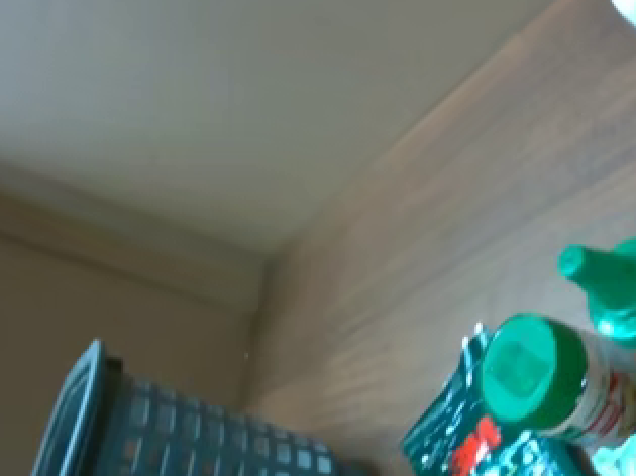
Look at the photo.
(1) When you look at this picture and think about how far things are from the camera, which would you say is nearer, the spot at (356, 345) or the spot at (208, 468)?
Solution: The spot at (208, 468)
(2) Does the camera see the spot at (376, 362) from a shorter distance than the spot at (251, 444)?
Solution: No
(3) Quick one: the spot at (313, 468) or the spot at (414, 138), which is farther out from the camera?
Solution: The spot at (414, 138)
